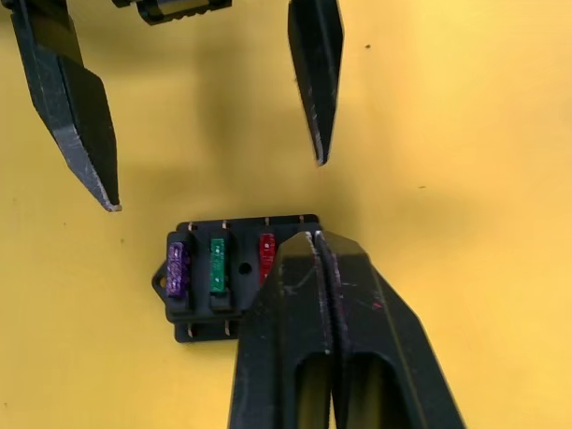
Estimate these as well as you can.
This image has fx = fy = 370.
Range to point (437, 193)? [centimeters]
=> Roughly 17.2 centimeters from the viewpoint.
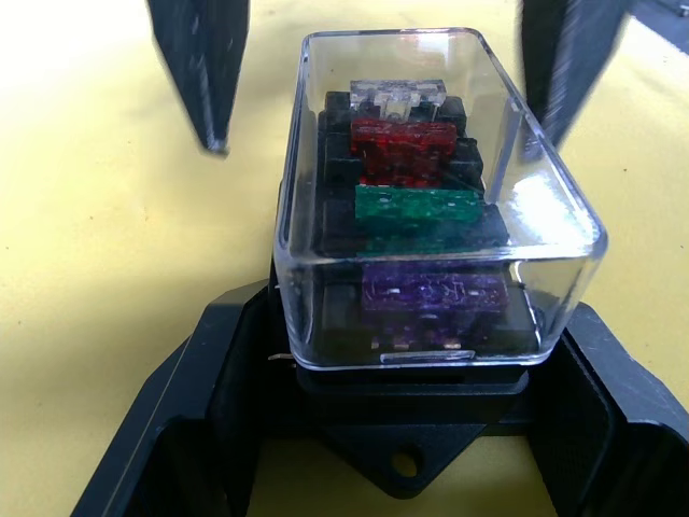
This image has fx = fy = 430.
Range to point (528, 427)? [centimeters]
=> Roughly 7.6 centimeters from the viewpoint.
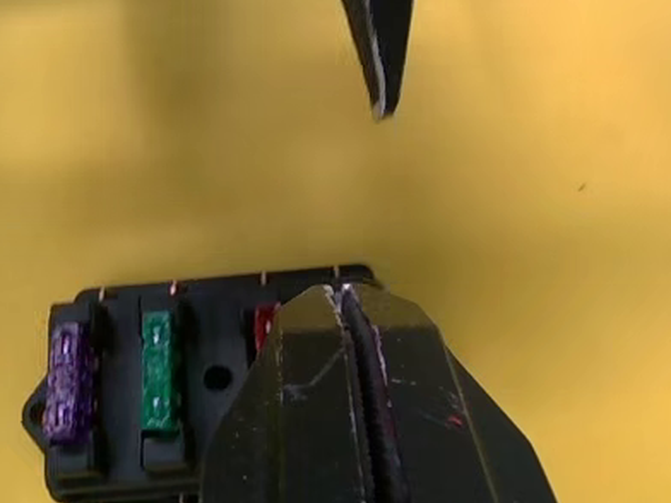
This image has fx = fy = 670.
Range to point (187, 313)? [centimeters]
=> Roughly 13.2 centimeters from the viewpoint.
